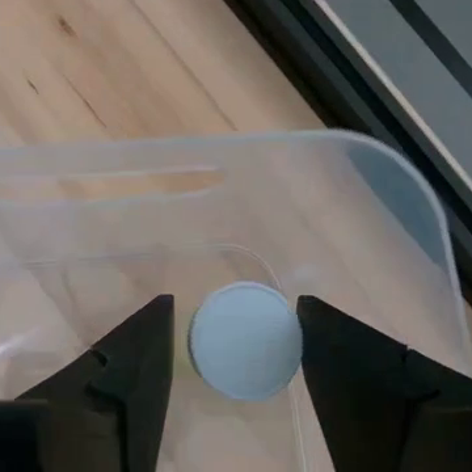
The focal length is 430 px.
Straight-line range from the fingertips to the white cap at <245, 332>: 13 mm.
